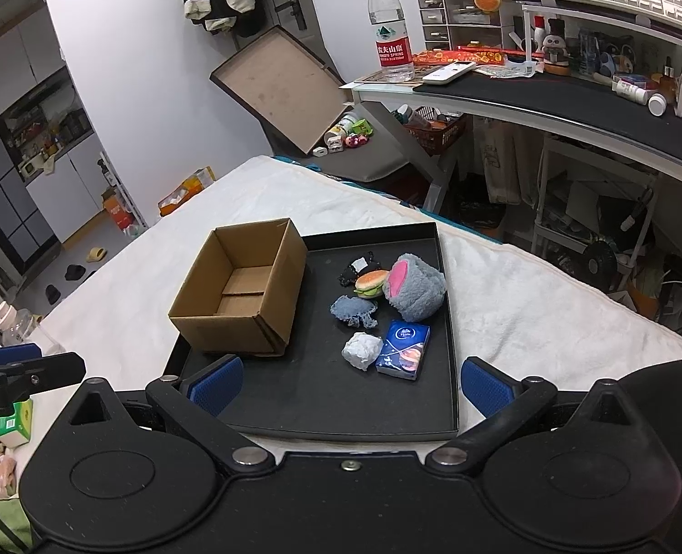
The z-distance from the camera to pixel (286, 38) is 99.4 cm.
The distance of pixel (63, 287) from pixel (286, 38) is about 214.0 cm.
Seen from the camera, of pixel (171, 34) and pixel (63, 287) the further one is pixel (63, 287).
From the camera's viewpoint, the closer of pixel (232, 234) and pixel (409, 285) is pixel (409, 285).
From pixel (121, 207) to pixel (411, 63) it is 227.5 cm.
